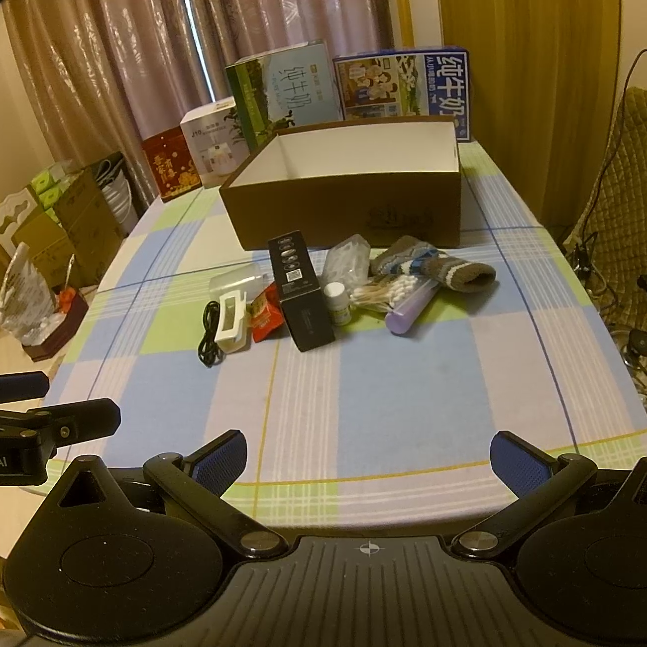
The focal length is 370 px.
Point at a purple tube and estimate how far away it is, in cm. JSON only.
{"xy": [407, 314], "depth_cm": 38.5}
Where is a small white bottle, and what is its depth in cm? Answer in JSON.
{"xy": [338, 304], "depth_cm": 40.7}
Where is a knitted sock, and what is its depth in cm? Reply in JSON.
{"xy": [440, 267], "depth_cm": 39.9}
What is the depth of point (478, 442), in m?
0.319
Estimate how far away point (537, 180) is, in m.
0.922
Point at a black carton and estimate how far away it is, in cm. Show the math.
Location: (300, 294)
Opposite edges: (280, 298), (319, 284)
Span in the image = √((319 − 280)² + (298 − 284)²) = 41 px
Actual span ≈ 4.2 cm
Depth = focal length × actual span / span in the image = 370 × 4.2 / 41 = 37.9 cm
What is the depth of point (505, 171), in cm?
89.5
